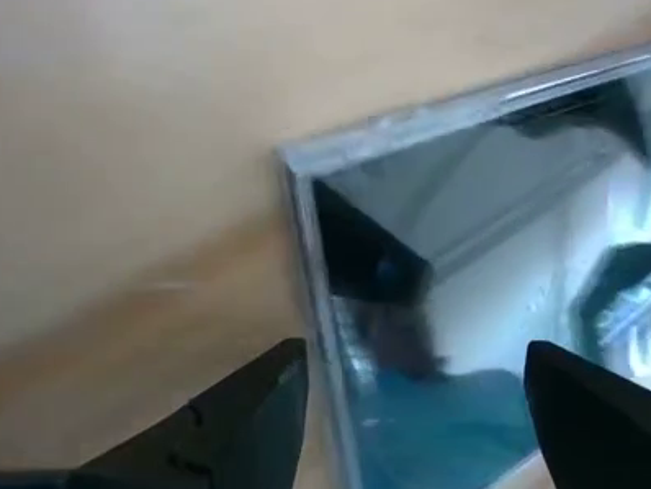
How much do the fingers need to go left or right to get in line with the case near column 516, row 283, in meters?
0.027 to the right
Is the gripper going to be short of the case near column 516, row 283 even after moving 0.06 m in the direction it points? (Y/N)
N
